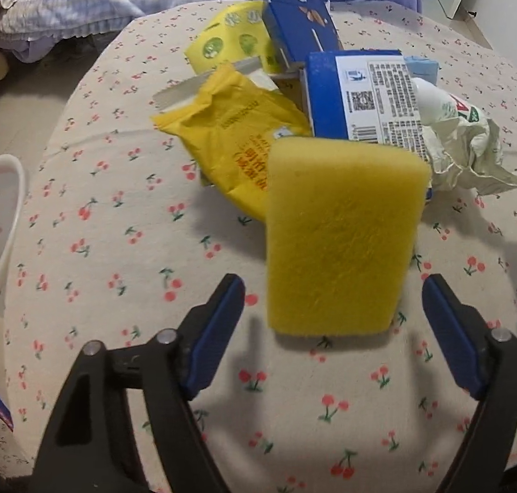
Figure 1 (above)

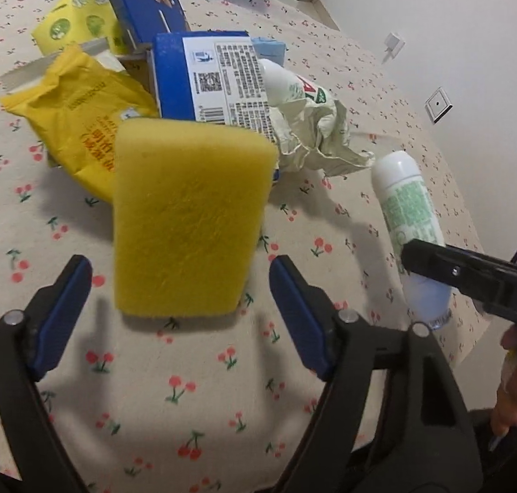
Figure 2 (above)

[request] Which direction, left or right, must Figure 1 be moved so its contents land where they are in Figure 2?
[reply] left
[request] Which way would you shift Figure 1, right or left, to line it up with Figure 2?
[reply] left
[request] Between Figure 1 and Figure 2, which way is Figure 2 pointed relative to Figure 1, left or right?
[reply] right
